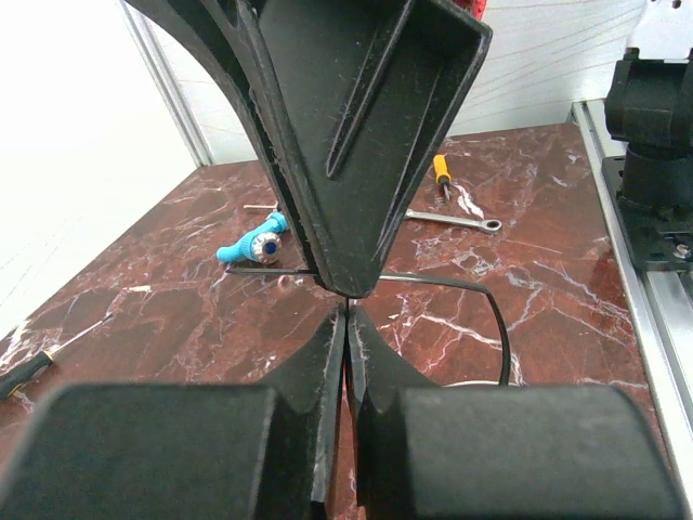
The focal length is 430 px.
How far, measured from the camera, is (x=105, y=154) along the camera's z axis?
2.337ft

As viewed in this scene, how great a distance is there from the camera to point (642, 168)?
1.245 ft

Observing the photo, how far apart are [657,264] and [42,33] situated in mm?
829

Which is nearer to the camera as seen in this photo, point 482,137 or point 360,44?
point 360,44

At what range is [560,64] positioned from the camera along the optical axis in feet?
2.07

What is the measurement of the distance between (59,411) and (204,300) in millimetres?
482

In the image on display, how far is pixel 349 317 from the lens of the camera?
0.436 ft

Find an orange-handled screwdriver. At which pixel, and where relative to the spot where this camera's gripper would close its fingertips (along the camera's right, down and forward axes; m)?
[441,171], offset (0.130, -0.136, 0.410)

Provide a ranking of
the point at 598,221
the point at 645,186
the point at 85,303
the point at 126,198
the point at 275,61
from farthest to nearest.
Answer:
1. the point at 126,198
2. the point at 85,303
3. the point at 598,221
4. the point at 645,186
5. the point at 275,61

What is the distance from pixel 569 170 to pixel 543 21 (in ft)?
0.82

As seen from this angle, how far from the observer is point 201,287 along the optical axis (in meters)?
0.51

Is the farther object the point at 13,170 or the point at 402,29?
the point at 13,170

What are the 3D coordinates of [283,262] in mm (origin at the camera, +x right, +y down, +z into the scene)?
(-78, 2, 511)

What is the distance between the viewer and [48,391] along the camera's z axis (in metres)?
0.43

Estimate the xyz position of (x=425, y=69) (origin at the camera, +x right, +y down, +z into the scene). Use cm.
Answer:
(2.1, -5.3, 11.7)

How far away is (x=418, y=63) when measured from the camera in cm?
11.6

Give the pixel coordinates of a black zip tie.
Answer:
(478,289)

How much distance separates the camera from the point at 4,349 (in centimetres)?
51.4

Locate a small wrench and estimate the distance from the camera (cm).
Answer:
(456, 221), 47.9 cm

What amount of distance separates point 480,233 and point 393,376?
402 mm
